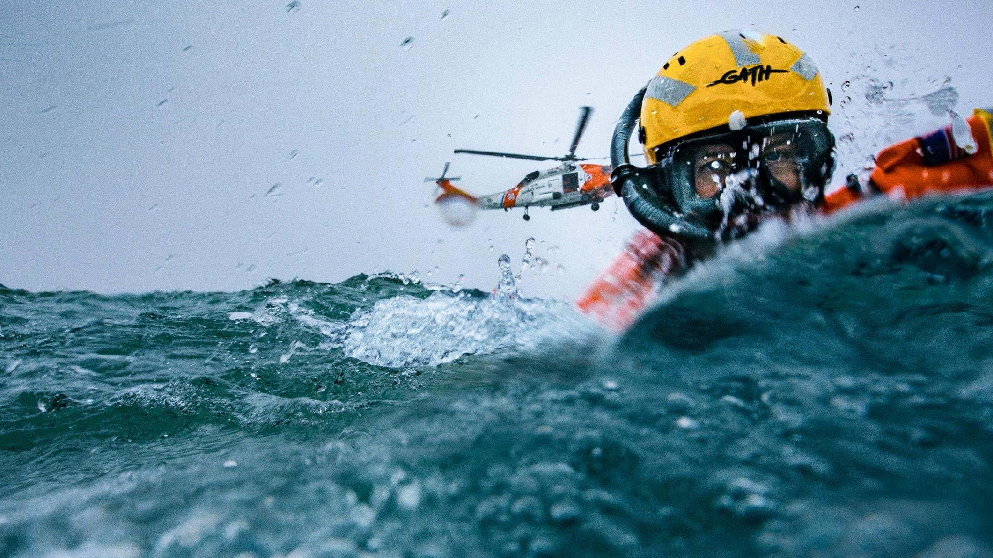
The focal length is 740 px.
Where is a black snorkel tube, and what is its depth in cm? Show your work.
Pixel: (644, 188)
Edge pixels: (614, 128), (679, 240)
Size in the image = √((679 - 614)² + (240 - 128)²) = 129 px
True size ≈ 13.8 cm
Distance = focal length × true size / size in the image = 740 × 13.8 / 129 = 79.2 cm
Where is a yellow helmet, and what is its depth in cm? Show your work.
Pixel: (724, 138)
Edge pixels: (630, 212), (814, 68)
Size in the image = √((814 - 630)² + (212 - 68)²) = 234 px
True size ≈ 25.0 cm
Distance = focal length × true size / size in the image = 740 × 25.0 / 234 = 79.1 cm
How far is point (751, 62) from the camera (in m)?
0.798
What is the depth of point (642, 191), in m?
0.805
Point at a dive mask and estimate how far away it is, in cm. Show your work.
Pixel: (748, 169)
Edge pixels: (666, 188), (833, 148)
Size in the image = √((833 - 666)² + (188 - 148)²) = 172 px
True size ≈ 18.2 cm
Distance = focal length × true size / size in the image = 740 × 18.2 / 172 = 78.3 cm
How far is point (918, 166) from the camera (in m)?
0.756
